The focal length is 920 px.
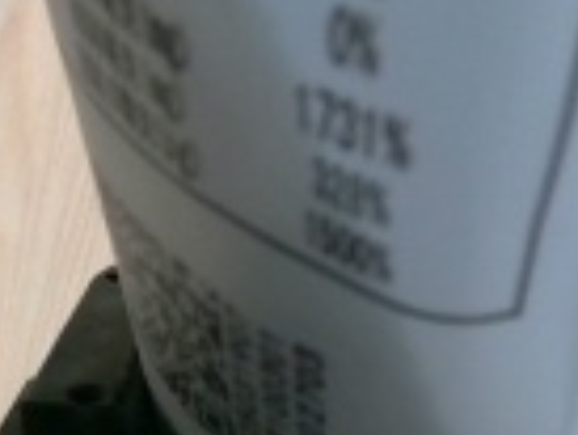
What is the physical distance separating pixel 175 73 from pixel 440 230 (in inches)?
0.67

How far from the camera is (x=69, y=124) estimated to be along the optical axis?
0.264 m

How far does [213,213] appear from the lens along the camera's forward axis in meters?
0.057

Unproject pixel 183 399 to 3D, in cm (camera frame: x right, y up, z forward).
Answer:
(-0.8, -1.5, 7.3)

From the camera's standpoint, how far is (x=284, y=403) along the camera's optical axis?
0.064 metres

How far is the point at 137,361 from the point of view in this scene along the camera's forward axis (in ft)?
0.281

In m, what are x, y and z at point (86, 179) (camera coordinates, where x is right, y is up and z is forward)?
(-0.062, 0.011, 0.282)

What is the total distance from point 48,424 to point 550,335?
0.043 m

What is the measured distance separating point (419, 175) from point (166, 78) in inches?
0.60

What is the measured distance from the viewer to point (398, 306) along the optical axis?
54 millimetres

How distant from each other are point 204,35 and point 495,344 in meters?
0.024

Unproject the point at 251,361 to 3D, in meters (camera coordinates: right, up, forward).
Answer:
(-0.003, -0.010, 0.063)

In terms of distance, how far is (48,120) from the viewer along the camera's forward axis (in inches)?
10.06

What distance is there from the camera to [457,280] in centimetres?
5.1

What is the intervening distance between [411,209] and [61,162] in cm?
23.1

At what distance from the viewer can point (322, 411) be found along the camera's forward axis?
62 mm

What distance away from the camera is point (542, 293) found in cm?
5.1
